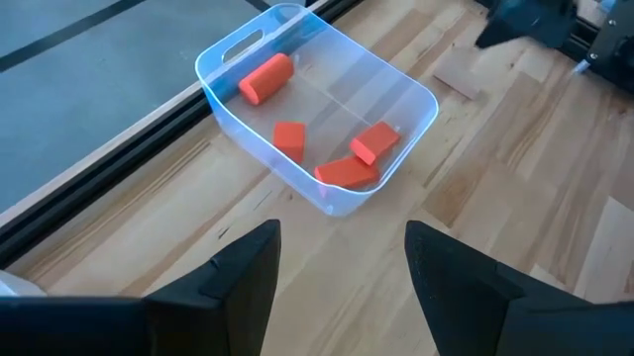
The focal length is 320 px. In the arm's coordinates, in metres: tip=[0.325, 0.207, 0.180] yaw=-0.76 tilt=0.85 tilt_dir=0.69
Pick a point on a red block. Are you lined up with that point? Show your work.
Red block: pixel (372, 143)
Going straight down, the gripper lands at: (303, 306)
Error right in the image ≈ 0.065 m
Error up in the image ≈ 0.151 m
Image right, in the arm's axes = (cos(yaw), sin(yaw)) = (cos(-0.76), sin(-0.76)) = (0.725, -0.689)
Image up, in the arm's axes = (-sin(yaw), cos(yaw)) = (0.689, 0.725)
Move = error right * image right + error up * image up = 0.065 * (0.725, -0.689) + 0.151 * (0.689, 0.725) = (0.151, 0.065) m
New position = tip + move = (0.325, 0.207) + (0.151, 0.065) = (0.476, 0.272) m
Length of the move = sqrt(0.151^2 + 0.065^2) = 0.164 m
Lined up (within 0.02 m)? 0.164 >= 0.02, so no
